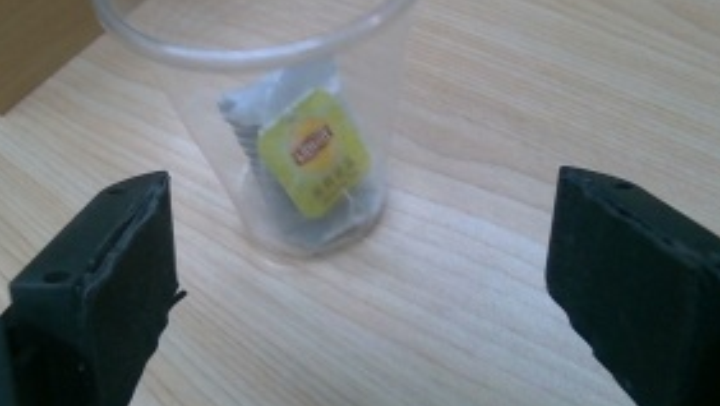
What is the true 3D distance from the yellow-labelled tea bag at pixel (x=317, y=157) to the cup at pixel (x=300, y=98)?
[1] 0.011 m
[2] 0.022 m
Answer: 2
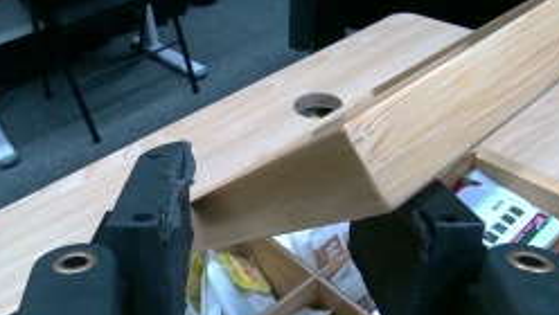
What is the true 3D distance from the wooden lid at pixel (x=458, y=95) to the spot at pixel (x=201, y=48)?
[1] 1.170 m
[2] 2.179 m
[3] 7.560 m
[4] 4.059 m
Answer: 2
